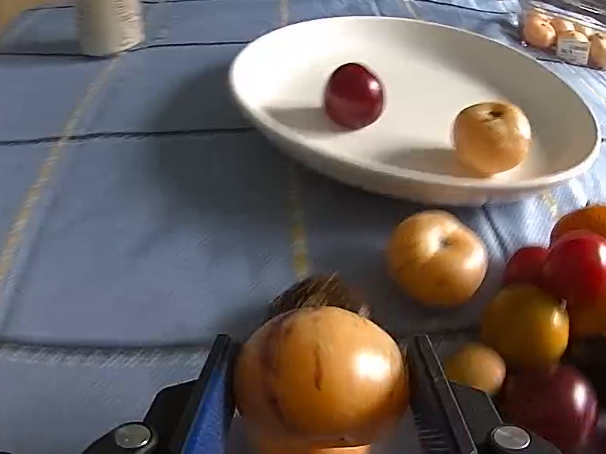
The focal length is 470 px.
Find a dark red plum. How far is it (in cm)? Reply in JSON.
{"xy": [354, 96], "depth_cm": 28.2}
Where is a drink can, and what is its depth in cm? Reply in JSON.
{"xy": [107, 7], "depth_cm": 36.2}
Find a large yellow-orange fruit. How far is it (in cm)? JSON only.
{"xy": [321, 371], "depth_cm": 10.0}
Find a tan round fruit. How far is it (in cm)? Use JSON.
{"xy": [491, 137], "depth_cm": 25.2}
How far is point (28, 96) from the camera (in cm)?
33.2
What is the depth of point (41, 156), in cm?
27.4
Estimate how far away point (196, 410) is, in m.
0.085
